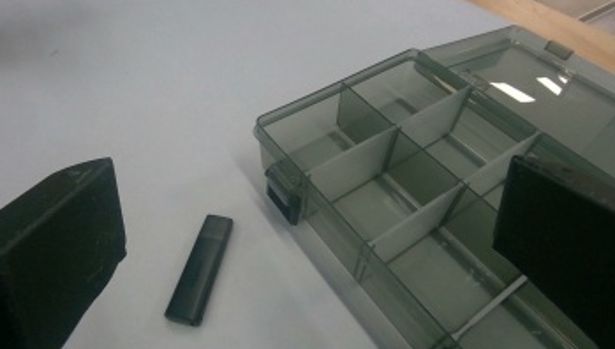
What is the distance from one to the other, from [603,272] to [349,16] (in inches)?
13.18

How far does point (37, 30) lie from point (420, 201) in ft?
1.20

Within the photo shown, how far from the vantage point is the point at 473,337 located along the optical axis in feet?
0.62

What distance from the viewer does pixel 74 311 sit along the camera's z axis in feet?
0.22

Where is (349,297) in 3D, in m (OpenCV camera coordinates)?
(0.021, 0.063, 0.198)

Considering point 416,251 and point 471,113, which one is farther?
point 471,113

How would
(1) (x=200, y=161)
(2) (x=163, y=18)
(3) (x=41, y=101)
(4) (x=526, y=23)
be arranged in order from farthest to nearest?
1. (4) (x=526, y=23)
2. (2) (x=163, y=18)
3. (3) (x=41, y=101)
4. (1) (x=200, y=161)

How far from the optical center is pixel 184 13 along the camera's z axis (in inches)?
14.20

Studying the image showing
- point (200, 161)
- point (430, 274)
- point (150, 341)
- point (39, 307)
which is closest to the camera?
point (39, 307)

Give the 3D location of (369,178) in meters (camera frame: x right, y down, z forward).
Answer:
(0.038, 0.003, 0.241)

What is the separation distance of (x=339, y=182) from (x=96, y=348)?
0.492ft

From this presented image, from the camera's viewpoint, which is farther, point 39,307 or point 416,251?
point 416,251

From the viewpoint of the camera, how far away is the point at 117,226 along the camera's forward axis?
81mm

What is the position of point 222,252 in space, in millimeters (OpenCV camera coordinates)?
(-46, 43, 205)

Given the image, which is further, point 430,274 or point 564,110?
point 564,110

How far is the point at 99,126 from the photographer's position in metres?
0.26

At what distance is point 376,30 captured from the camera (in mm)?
347

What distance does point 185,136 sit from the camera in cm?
26.2

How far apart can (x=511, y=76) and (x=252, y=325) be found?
268 millimetres

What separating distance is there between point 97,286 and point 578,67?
14.49 inches

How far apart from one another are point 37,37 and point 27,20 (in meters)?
0.04

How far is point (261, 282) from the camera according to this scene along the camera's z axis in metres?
0.20

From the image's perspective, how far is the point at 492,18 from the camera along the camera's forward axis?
36.3cm
